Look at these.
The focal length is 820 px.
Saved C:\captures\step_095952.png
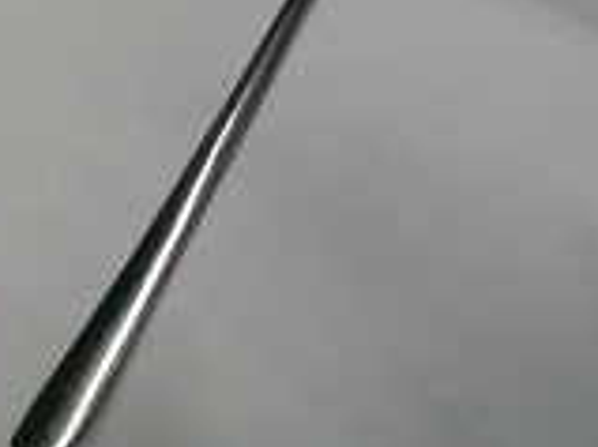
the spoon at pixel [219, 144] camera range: 17 centimetres
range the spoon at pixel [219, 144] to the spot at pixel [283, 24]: 4 centimetres
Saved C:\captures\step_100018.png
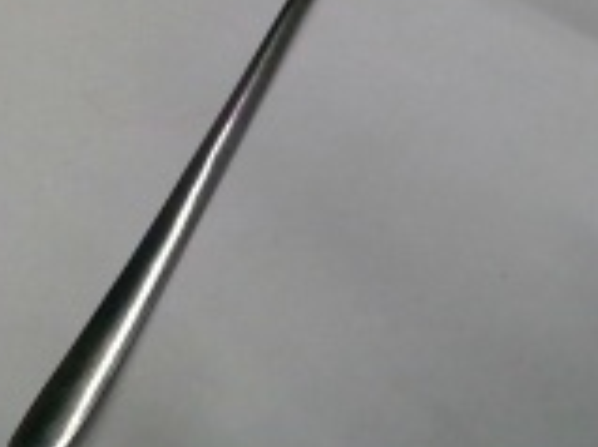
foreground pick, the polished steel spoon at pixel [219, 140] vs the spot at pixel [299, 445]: the spot at pixel [299, 445]
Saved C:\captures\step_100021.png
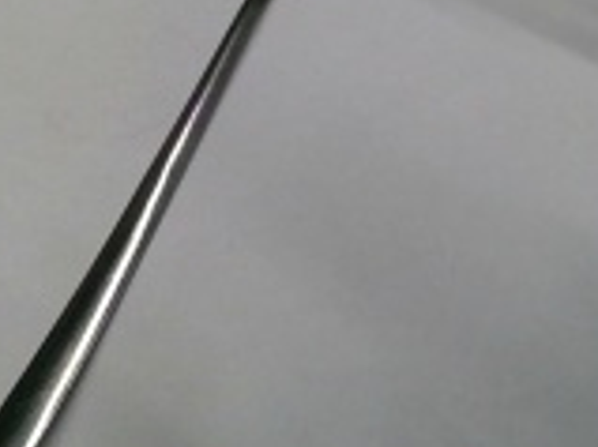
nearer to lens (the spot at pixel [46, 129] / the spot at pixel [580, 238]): the spot at pixel [580, 238]
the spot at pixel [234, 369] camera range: 14 centimetres
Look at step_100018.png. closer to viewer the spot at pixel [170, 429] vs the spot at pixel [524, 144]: the spot at pixel [170, 429]
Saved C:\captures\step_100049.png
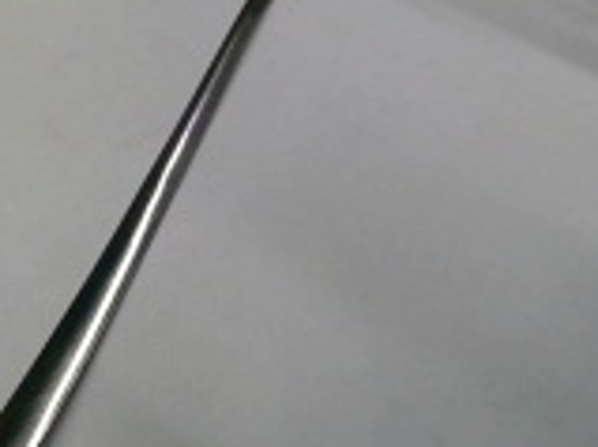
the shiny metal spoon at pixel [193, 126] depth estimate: 18 centimetres
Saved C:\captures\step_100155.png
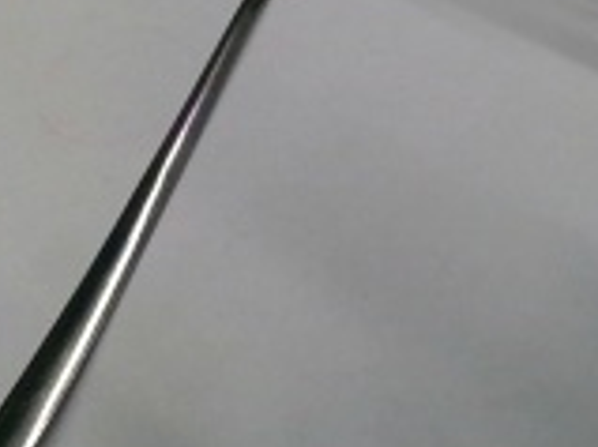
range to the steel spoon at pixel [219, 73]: 19 centimetres
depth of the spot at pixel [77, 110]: 19 centimetres
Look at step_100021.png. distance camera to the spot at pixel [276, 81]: 19 centimetres
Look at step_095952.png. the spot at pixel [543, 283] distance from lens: 15 centimetres
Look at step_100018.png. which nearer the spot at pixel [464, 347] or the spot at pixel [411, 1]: the spot at pixel [464, 347]
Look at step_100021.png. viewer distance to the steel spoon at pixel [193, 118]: 18 centimetres
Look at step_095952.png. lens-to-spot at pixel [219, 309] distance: 15 centimetres
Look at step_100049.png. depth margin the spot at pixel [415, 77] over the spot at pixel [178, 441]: 5 centimetres
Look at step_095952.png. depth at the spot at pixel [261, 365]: 14 centimetres
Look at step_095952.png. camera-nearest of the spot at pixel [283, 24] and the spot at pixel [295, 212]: the spot at pixel [295, 212]
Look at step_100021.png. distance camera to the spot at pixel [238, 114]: 18 centimetres
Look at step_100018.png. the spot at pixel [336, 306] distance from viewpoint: 15 centimetres
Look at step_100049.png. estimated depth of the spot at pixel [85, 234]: 17 centimetres
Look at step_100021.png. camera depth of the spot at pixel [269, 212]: 16 centimetres
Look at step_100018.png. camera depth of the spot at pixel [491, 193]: 16 centimetres
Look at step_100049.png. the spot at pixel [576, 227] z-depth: 16 centimetres
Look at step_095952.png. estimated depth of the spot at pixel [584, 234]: 15 centimetres
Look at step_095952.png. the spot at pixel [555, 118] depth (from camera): 17 centimetres
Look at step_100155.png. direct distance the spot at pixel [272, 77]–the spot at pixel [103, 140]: 4 centimetres
